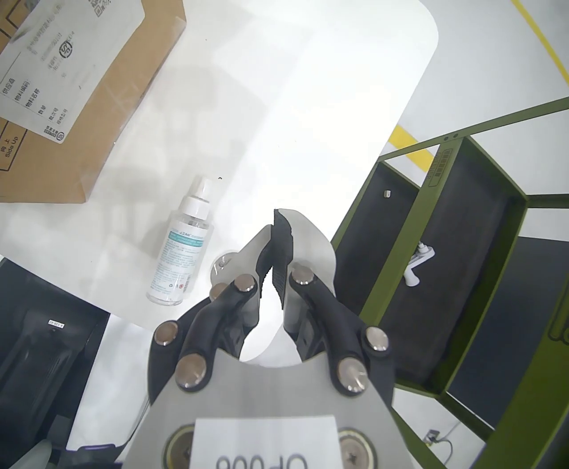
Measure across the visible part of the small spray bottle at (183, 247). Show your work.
Real size ≈ 14.7 cm
Edges: (164, 305), (207, 178)
Size in the image = √((207 - 164)² + (305 - 178)²) = 134 px
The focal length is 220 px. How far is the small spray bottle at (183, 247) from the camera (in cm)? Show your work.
Depth = focal length × real size / size in the image = 220 × 14.7 / 134 = 24.1 cm
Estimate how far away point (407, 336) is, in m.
0.567
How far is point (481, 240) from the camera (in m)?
0.593
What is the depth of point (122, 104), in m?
0.210
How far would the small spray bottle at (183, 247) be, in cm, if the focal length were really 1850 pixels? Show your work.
Depth = focal length × real size / size in the image = 1850 × 14.7 / 134 = 202.9 cm
